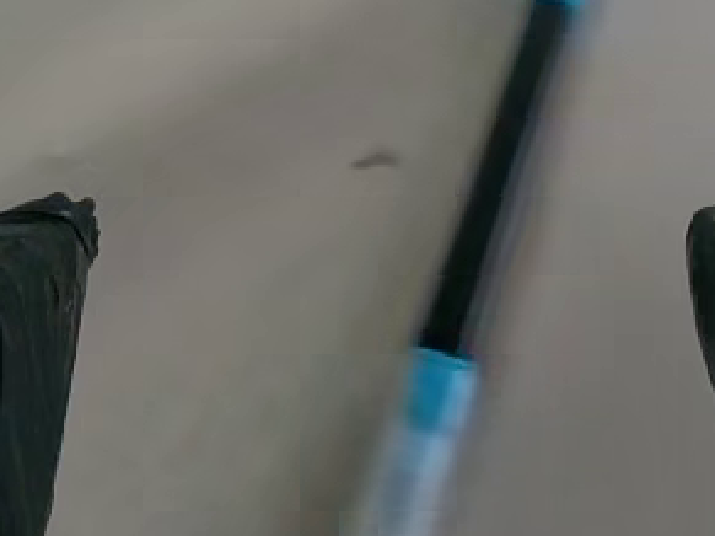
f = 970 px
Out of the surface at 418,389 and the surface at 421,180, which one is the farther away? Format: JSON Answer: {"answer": "surface at 421,180"}
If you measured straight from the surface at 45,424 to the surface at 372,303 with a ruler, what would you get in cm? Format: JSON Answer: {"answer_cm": 7.5}
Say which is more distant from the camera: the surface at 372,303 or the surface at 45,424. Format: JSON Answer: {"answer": "surface at 372,303"}
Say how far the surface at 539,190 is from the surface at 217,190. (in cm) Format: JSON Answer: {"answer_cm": 5.5}
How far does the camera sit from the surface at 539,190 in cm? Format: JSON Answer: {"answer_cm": 16.3}
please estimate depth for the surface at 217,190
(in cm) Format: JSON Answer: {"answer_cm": 16.9}
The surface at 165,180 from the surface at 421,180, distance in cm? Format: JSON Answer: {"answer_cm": 4.6}
